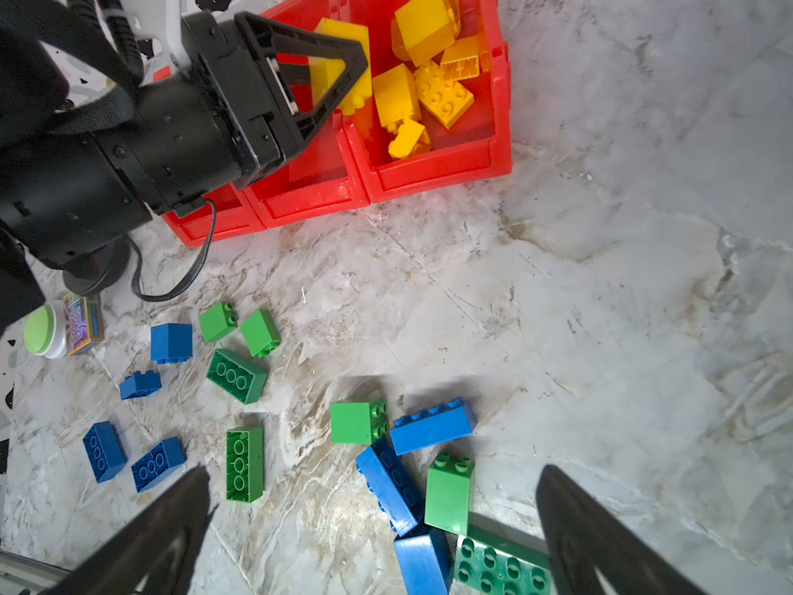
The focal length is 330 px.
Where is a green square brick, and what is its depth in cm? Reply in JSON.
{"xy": [452, 469], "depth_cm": 25.2}
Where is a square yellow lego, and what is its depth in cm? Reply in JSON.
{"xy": [396, 93], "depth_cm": 29.2}
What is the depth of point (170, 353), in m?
0.39
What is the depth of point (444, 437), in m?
0.25
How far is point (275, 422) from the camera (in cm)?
35.4
